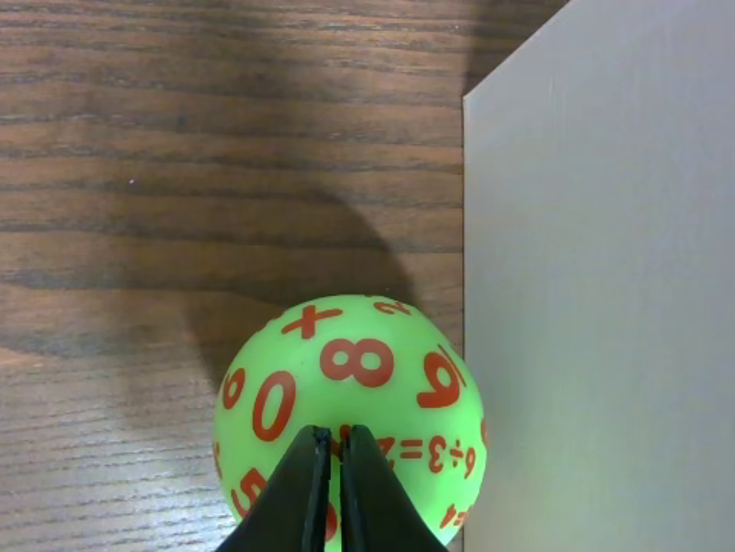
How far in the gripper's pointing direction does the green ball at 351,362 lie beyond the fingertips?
~14 millimetres
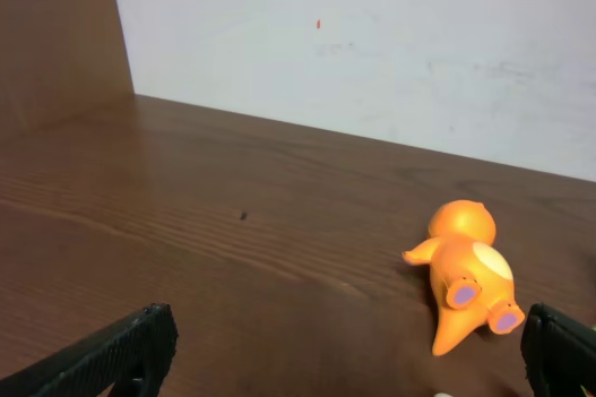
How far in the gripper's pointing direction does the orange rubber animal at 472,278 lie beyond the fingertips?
~143 millimetres
